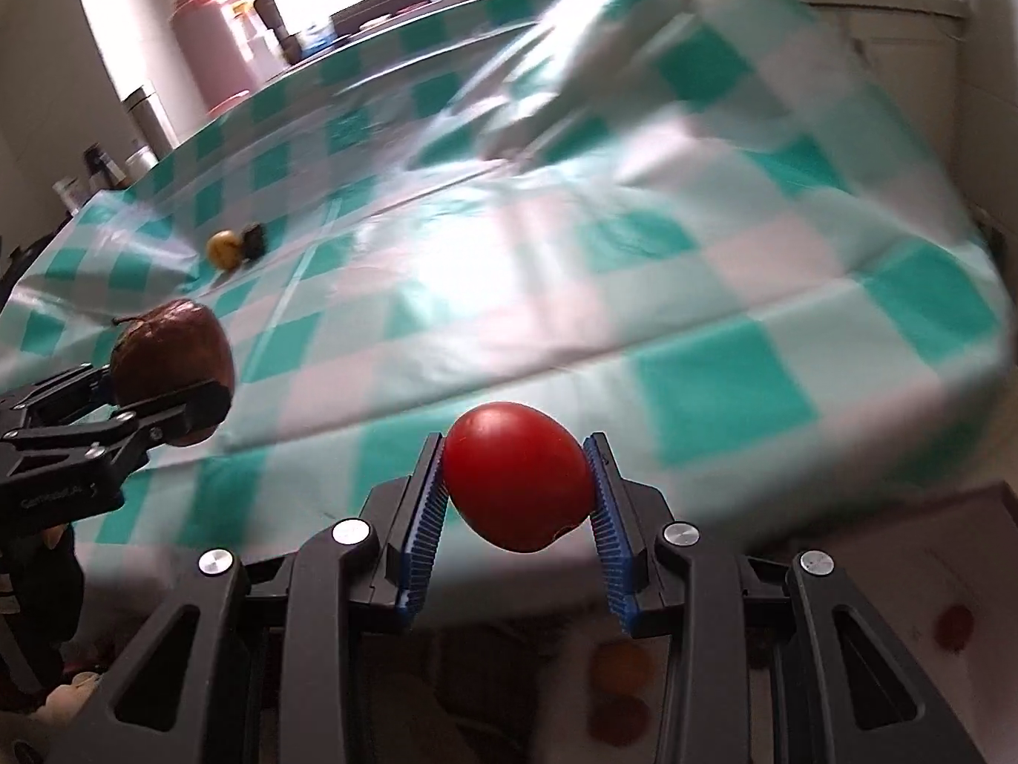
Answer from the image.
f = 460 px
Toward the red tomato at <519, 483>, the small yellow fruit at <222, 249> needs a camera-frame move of 327 mm to the right, 127 mm down and 328 mm back.
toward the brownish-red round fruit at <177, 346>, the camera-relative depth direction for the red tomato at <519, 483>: farther
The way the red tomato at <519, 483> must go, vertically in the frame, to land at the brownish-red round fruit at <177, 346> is up.
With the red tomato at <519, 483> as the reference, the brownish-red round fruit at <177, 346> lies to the left in the picture.
